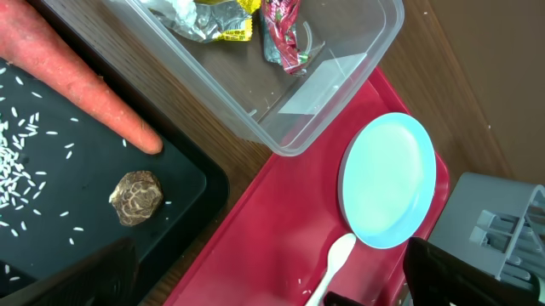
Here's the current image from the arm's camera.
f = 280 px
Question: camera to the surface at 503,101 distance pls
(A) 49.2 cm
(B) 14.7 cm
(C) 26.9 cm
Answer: A

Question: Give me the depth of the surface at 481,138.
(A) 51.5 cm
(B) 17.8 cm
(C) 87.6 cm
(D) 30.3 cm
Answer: A

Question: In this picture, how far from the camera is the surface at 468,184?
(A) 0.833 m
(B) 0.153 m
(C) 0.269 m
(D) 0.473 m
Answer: D

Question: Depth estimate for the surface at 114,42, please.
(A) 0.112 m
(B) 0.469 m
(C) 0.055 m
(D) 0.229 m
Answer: D

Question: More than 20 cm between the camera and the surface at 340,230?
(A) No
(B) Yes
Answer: B

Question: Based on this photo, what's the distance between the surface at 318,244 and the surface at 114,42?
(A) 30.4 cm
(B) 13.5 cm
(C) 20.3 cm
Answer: A

